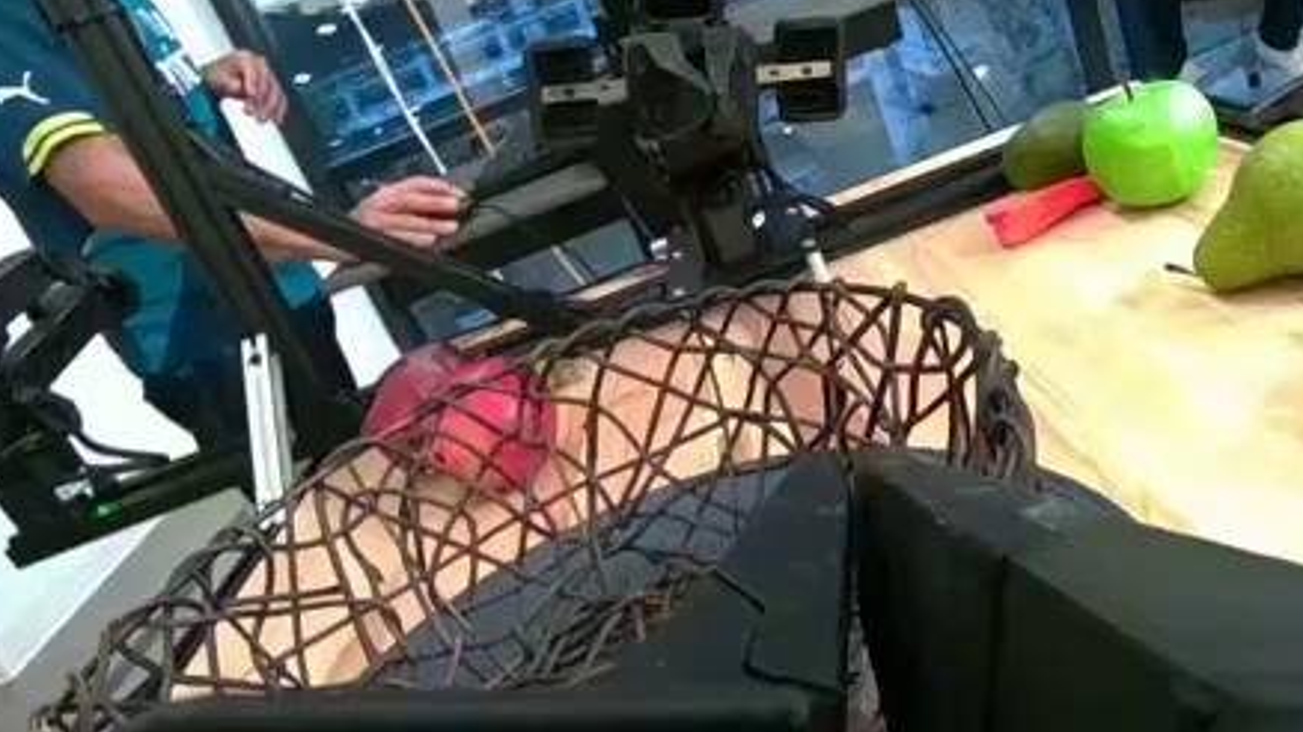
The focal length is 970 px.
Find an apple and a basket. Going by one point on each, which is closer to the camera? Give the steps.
Apple: at (1152, 123), depth ≈ 59.7 cm
Basket: at (480, 554), depth ≈ 49.5 cm
Comparison: 49.5 < 59.7
Closer: basket
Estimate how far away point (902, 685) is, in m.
0.08
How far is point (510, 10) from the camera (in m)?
3.50
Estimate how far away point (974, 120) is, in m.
3.61
